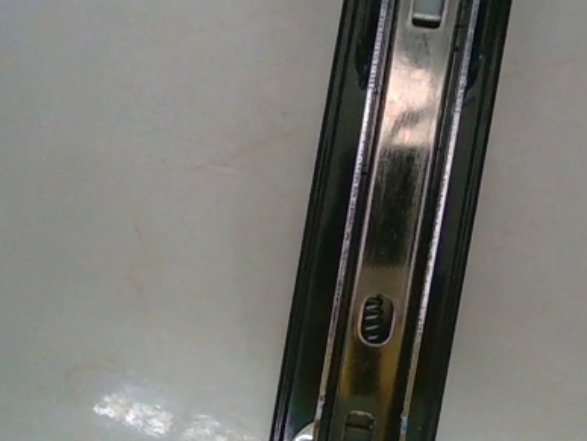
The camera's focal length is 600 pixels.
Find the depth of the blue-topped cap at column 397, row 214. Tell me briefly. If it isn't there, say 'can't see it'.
can't see it
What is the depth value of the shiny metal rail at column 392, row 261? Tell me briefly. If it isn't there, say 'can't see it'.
0.10 meters from the camera.
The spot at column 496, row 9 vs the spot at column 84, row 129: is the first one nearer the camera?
yes
